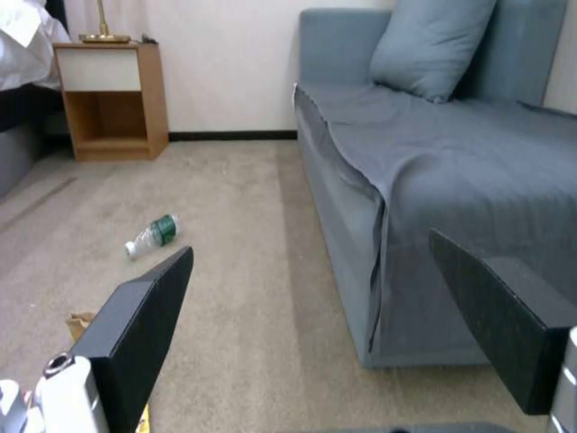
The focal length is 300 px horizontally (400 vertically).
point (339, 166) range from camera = 24.2in
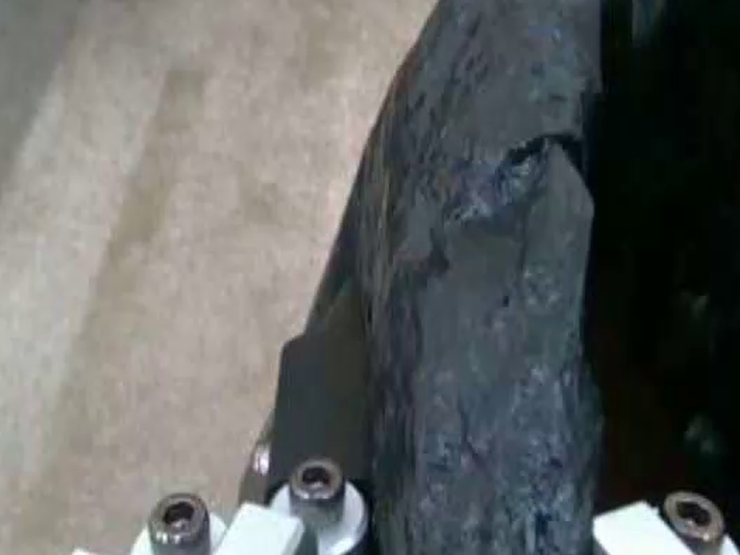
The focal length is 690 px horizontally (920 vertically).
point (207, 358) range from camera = 21.5in
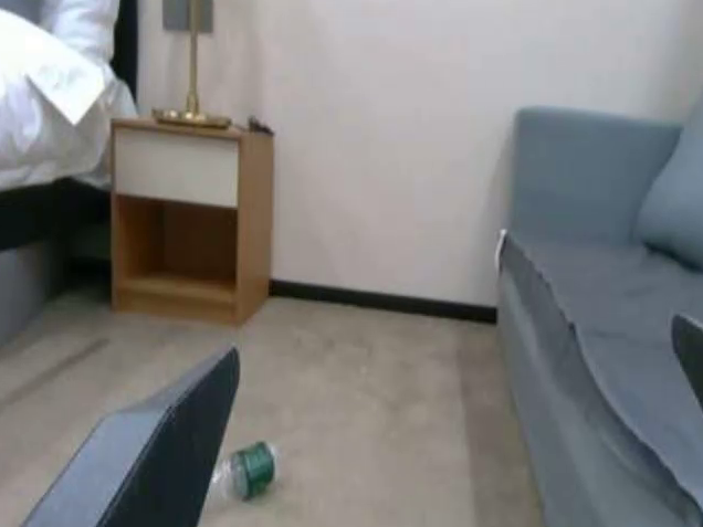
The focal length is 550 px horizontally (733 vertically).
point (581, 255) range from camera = 48.1in
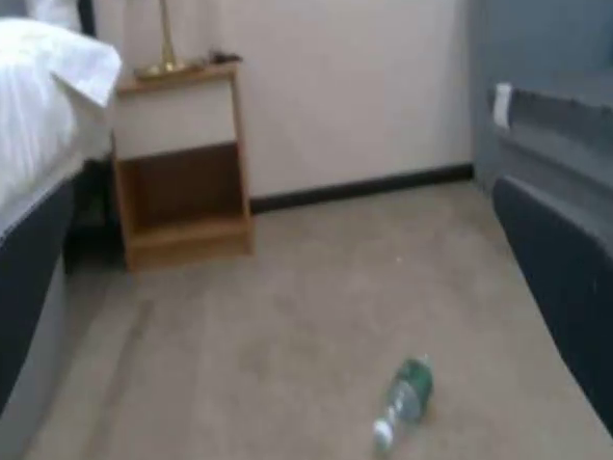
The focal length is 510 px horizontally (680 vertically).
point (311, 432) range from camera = 35.3in
